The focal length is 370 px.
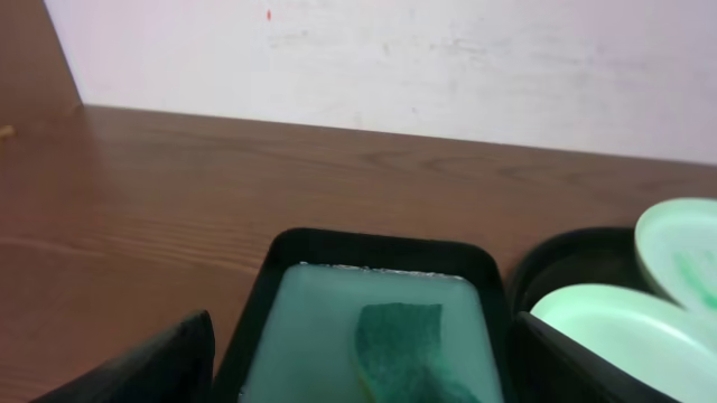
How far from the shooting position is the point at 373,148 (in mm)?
554

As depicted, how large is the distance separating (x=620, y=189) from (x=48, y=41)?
2.862 ft

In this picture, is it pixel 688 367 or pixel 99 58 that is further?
pixel 99 58

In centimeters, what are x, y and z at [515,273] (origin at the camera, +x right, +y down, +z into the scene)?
(13.6, 6.3, 31.9)

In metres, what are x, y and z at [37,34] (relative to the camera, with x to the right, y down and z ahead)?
(-0.485, -0.252, 0.541)

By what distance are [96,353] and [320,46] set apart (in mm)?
458

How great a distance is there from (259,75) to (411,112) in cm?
24.7

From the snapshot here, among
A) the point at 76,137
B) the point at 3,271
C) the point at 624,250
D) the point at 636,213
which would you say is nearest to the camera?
the point at 3,271

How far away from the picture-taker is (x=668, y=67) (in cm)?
51.2

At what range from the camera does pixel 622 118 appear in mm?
554

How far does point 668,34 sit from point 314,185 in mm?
521

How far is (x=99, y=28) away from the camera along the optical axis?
55.4 centimetres

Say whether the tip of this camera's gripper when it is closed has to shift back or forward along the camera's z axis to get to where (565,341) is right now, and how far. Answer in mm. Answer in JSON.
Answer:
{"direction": "back", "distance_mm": 21}

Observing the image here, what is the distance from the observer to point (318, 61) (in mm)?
549

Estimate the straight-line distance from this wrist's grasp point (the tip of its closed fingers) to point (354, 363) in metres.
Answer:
0.158

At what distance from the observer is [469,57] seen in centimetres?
52.7

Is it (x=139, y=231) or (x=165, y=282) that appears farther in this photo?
(x=139, y=231)

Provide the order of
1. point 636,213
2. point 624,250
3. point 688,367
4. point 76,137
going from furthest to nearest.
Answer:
point 76,137, point 636,213, point 624,250, point 688,367

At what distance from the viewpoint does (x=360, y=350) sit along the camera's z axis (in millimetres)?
239

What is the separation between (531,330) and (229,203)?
0.384 m

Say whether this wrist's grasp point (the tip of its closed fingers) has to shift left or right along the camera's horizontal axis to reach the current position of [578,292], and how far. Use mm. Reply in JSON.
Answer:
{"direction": "right", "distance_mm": 181}

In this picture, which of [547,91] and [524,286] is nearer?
[524,286]

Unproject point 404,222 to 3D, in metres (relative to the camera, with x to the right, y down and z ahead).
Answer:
(0.049, 0.022, 0.404)

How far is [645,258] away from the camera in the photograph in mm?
338

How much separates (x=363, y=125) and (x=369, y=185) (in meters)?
0.171

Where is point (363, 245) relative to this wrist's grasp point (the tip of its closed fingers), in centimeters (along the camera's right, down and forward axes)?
(0.3, 0.5, 22.6)

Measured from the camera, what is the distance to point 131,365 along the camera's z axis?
6.4cm
